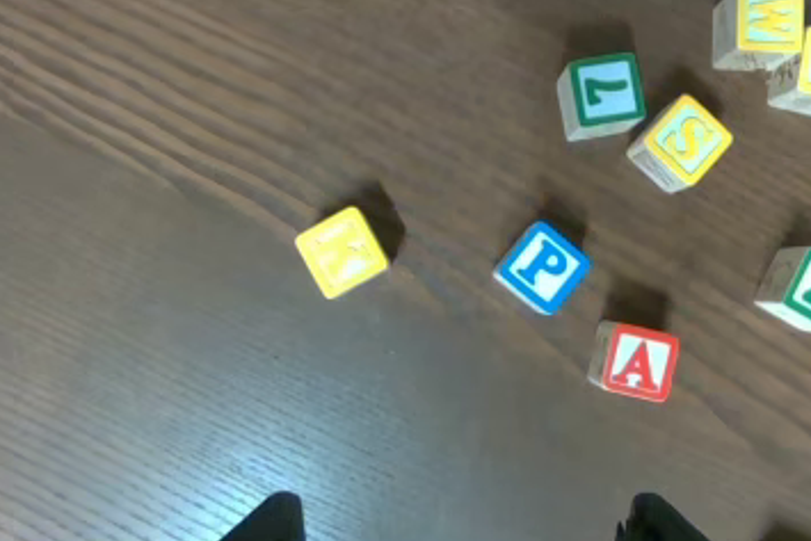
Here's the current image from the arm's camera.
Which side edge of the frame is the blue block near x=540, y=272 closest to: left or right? right
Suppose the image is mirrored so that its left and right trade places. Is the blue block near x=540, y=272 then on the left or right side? left
